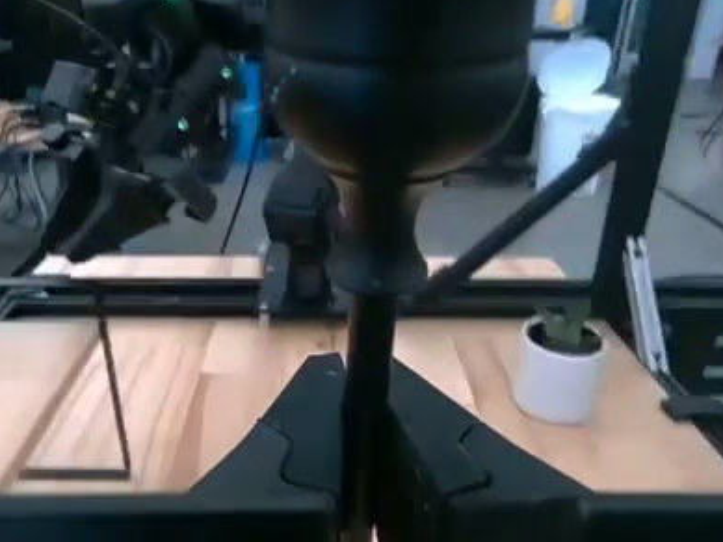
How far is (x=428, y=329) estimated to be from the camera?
72.8 cm

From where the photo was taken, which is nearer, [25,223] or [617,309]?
[617,309]

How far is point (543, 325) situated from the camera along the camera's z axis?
59.7 centimetres

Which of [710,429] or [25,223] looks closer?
[710,429]

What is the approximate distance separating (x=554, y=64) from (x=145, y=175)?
395.3 cm

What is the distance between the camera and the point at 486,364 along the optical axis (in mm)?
667

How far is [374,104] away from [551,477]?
0.045 meters

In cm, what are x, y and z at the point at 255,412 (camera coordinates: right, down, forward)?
(-10.2, 13.6, 56.8)

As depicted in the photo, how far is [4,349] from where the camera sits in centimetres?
38.2

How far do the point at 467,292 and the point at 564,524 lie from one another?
748mm

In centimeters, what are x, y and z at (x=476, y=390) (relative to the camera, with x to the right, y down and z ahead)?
(11.5, 12.1, 62.4)

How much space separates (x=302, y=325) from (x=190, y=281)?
17.1cm

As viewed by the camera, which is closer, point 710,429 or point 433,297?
point 710,429

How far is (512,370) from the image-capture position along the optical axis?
65.9cm

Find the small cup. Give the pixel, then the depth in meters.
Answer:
(398,47), 0.066 meters

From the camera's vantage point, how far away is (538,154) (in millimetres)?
4041

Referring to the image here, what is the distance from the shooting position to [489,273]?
0.862 m

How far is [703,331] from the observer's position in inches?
30.60
